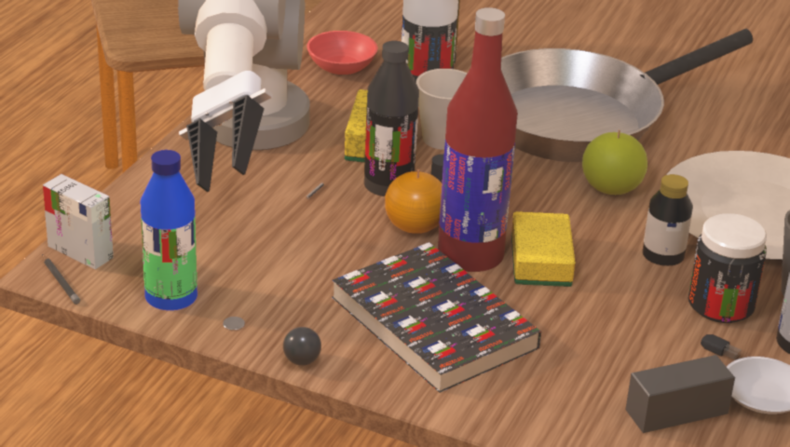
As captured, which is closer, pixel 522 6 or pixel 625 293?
pixel 625 293

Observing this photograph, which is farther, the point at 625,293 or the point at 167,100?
the point at 167,100

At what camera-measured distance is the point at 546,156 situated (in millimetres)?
2071

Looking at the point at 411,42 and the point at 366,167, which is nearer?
the point at 366,167

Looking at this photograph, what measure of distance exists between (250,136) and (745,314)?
56.6 cm

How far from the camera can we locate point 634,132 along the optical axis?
204.9 centimetres

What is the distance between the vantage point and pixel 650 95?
215.2cm

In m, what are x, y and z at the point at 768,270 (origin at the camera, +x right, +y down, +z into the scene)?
(0.423, 0.053, 1.894)

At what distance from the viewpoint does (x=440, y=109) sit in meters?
2.042

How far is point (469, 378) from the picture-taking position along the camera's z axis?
1.708 m

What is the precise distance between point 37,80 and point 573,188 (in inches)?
79.15

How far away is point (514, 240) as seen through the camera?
1.875m

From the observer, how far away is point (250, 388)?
1.722 meters

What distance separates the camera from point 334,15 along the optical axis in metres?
2.377

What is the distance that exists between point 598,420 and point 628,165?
41.0 centimetres

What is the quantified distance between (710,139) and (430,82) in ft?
1.203

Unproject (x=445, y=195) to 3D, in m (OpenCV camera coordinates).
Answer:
(0.056, -0.031, 1.835)
